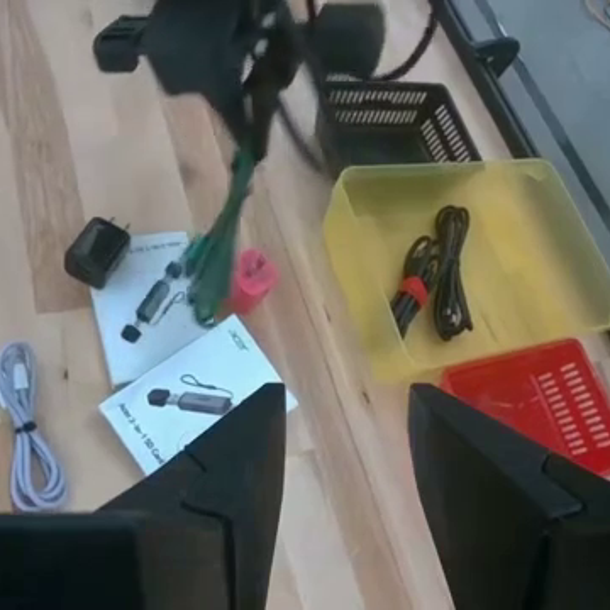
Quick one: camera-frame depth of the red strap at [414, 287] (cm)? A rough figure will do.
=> about 48 centimetres
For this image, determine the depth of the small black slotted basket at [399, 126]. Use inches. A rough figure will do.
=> about 24 inches
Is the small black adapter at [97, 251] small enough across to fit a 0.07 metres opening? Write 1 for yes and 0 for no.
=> 1
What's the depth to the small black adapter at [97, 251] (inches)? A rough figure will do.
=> about 15 inches
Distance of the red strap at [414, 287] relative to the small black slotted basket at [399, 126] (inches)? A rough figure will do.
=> about 9 inches
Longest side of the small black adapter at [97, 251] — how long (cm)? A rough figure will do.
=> about 5 centimetres
